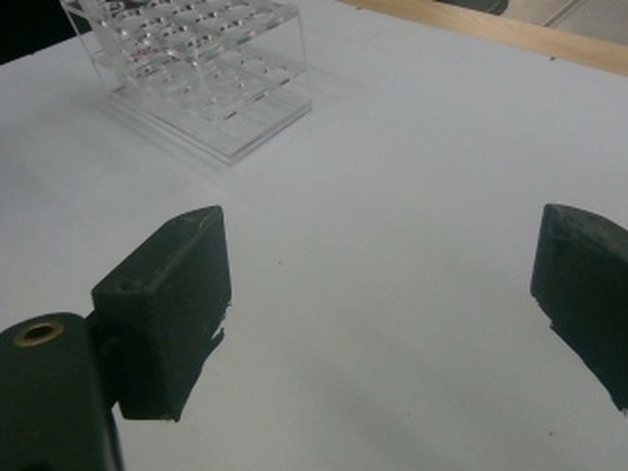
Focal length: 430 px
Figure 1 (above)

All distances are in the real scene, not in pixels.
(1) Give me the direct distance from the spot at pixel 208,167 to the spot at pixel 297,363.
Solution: 15.2 centimeters
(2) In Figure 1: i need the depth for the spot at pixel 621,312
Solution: 7.2 centimeters
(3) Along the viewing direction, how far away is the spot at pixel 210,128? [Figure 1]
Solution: 31.2 centimeters
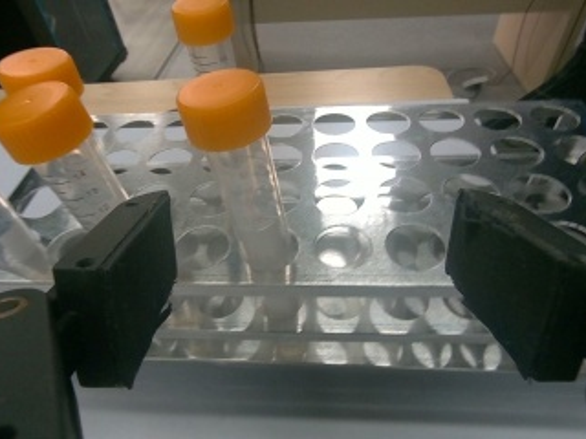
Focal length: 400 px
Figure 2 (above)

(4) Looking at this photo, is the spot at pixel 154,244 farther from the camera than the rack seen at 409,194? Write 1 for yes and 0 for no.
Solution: 0
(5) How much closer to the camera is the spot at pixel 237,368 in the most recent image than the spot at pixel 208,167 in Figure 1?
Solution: 10.3 centimeters
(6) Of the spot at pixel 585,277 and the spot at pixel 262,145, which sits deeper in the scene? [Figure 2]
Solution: The spot at pixel 262,145
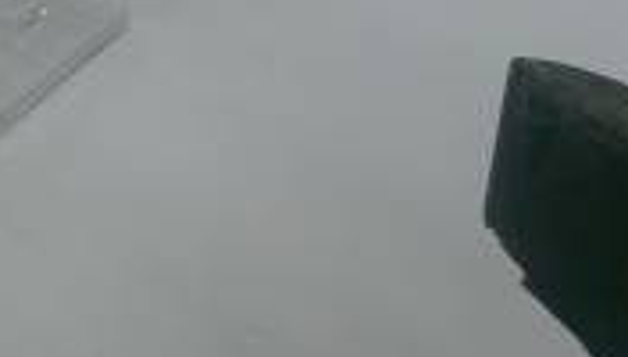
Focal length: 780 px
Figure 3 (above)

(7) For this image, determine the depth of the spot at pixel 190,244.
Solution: 22.5 centimeters
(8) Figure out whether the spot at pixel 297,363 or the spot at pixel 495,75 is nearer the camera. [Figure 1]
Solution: The spot at pixel 297,363
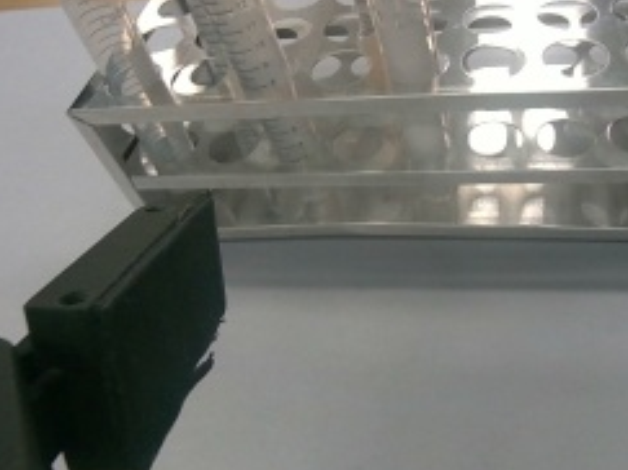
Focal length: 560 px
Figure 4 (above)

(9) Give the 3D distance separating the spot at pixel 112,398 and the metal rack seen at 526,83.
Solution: 13.1 centimeters
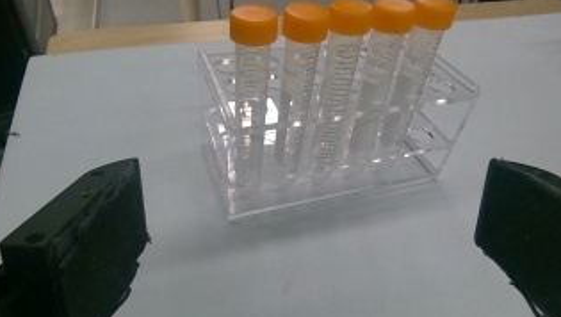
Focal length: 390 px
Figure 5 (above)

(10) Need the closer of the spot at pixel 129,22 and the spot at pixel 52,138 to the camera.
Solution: The spot at pixel 52,138
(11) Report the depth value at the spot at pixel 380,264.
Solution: 21.9 centimeters
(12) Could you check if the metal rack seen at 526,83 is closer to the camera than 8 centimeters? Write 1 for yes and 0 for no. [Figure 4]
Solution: 0
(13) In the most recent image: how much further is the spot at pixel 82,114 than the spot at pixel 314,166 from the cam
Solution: 6.7 centimeters
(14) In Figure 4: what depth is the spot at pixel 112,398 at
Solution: 7.4 centimeters
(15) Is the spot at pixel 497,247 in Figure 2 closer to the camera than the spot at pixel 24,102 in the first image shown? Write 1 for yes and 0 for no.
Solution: 1
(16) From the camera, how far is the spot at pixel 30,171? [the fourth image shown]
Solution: 30.4 centimeters
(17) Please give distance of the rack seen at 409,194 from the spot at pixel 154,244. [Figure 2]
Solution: 9.5 centimeters
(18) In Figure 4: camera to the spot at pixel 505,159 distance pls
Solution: 17.4 centimeters
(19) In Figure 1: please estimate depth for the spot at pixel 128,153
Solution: 30.2 centimeters
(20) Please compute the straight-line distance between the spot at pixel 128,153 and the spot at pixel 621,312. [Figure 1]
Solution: 30.1 centimeters
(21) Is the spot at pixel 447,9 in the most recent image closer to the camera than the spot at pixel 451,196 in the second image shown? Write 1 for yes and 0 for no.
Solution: 0
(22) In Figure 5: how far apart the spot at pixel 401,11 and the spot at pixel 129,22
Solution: 215.4 centimeters
